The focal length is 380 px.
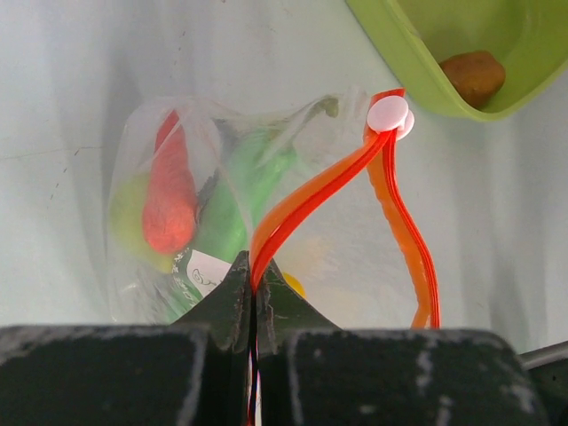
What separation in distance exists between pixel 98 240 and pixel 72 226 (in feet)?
0.09

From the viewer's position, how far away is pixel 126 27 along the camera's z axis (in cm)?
35.4

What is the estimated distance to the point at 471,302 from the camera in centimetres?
50.1

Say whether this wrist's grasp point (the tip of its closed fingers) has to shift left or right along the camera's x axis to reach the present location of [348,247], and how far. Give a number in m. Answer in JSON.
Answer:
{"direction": "right", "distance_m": 0.083}

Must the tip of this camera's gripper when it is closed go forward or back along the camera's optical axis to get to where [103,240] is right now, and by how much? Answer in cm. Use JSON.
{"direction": "forward", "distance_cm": 19.6}

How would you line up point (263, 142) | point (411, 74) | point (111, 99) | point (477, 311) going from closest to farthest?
point (111, 99), point (263, 142), point (411, 74), point (477, 311)

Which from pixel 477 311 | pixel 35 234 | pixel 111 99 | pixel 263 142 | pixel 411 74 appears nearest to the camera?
pixel 35 234

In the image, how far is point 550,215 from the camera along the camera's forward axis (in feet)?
1.81

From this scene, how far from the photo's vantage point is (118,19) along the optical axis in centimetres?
35.2

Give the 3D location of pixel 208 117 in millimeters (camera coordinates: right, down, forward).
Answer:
(-76, -95, 378)

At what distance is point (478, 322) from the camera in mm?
505

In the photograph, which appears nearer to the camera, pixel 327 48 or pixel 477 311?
pixel 327 48

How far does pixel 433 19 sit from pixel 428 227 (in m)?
0.26

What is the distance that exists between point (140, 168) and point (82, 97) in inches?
3.27

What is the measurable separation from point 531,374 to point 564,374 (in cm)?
6.2

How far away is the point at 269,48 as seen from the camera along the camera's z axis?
0.41 meters

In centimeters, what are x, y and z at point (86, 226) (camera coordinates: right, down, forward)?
(-18.2, 1.3, 34.0)

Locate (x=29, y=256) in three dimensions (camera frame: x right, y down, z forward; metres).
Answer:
(-0.226, 0.039, 0.323)

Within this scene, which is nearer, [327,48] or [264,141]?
[264,141]

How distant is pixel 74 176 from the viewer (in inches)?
13.25

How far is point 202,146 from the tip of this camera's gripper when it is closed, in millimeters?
252

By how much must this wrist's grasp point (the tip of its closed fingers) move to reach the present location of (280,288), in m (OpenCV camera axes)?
(0.010, 0.001, -0.045)

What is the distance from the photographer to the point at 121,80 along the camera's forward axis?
352 mm

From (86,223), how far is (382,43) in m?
0.36

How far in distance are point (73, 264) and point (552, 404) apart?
55.8 centimetres

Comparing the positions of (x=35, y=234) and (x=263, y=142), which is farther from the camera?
(x=263, y=142)

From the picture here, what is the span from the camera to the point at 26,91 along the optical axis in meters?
0.32
